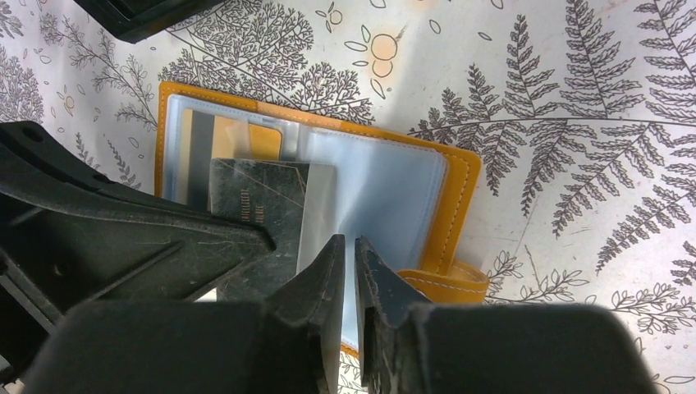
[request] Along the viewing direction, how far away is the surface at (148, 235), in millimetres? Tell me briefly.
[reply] From the lens, the surface at (148, 235) is about 145 millimetres away.
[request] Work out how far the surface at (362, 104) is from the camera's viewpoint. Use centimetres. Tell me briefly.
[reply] Relative to the camera, the surface at (362, 104) sits at a depth of 14.6 centimetres.
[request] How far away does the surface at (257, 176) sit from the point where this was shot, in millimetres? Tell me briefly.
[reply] In this image, the depth of the surface at (257, 176) is roughly 156 millimetres.
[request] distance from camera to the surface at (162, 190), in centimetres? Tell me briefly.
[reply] The distance from the camera to the surface at (162, 190) is 19.8 centimetres.
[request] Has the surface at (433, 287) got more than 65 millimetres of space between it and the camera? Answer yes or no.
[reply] Yes
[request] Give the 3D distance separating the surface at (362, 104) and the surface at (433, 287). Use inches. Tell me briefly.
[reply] The distance from the surface at (362, 104) to the surface at (433, 287) is 3.1 inches.
